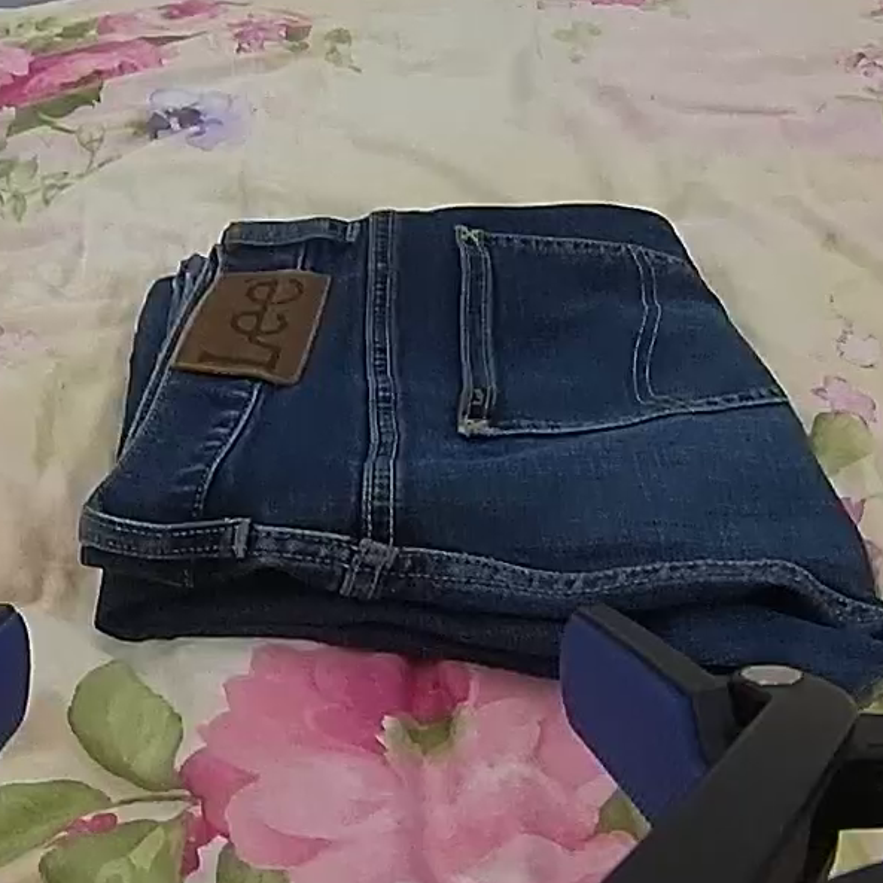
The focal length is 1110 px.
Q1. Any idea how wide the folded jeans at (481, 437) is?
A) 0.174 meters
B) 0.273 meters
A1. B

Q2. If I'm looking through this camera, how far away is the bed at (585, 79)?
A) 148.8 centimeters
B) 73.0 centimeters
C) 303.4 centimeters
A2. B

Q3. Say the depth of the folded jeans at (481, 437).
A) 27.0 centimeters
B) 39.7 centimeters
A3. B

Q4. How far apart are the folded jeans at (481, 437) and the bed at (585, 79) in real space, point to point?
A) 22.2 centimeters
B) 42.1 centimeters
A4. B

